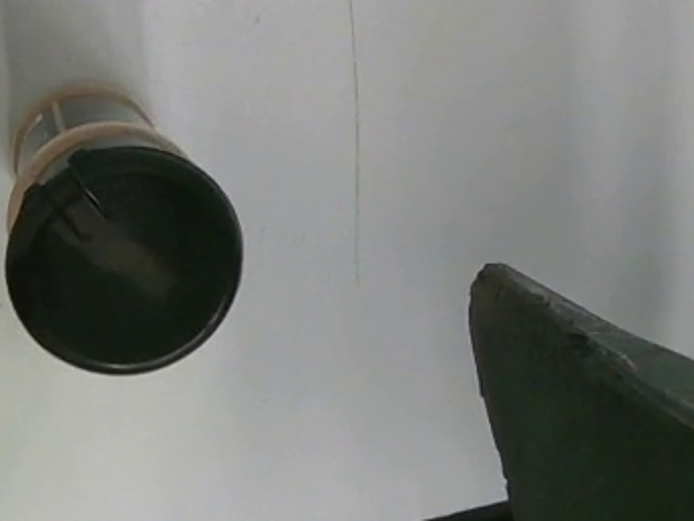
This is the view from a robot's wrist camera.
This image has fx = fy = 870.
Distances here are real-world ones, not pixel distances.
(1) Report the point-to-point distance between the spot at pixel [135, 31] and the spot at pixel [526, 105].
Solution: Roughly 128 mm
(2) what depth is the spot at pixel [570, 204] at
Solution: Roughly 303 mm
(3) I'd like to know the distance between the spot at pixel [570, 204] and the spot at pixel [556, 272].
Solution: Roughly 24 mm
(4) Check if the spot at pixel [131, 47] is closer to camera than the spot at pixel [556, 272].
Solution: Yes
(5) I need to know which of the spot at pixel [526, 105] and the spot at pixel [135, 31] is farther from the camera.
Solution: The spot at pixel [526, 105]
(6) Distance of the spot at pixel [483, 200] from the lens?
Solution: Roughly 290 mm
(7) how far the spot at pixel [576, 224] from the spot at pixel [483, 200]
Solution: Roughly 37 mm
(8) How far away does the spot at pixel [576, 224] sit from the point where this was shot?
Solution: Roughly 306 mm
